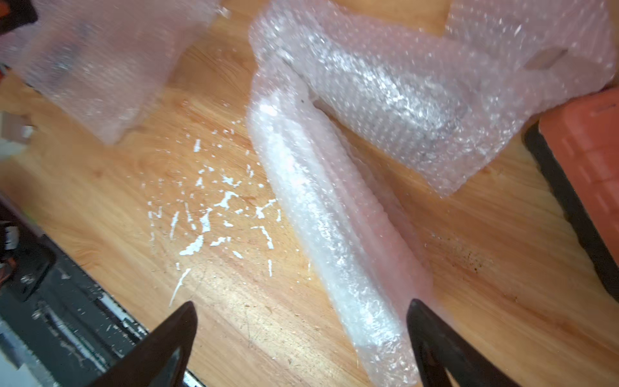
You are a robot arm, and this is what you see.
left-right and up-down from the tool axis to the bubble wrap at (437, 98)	right 11.1 cm and up 7.0 cm
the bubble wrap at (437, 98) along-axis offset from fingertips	13.3 cm
